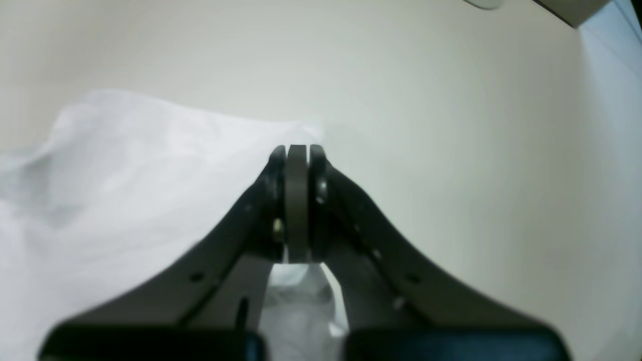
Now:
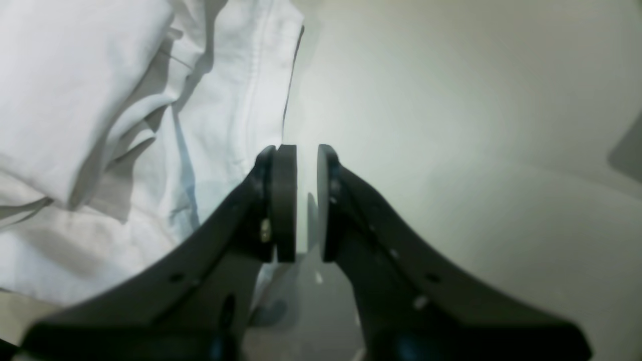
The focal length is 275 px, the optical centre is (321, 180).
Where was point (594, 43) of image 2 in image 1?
out of view
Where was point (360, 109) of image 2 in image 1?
out of view
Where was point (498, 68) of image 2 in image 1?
out of view
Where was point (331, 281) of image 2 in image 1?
out of view
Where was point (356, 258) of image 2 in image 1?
on the gripper
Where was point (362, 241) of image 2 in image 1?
on the gripper
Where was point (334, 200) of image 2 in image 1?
on the gripper
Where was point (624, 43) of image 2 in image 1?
out of view
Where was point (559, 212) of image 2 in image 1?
out of view
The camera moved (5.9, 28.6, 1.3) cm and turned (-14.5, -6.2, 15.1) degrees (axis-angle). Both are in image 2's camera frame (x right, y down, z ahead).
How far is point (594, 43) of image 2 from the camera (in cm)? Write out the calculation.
In image 1: out of view, so can't triangulate
Depth by eye ≈ 20.0 cm
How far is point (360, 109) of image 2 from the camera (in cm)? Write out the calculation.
In image 1: out of view, so can't triangulate
Depth by eye ≈ 17.8 cm
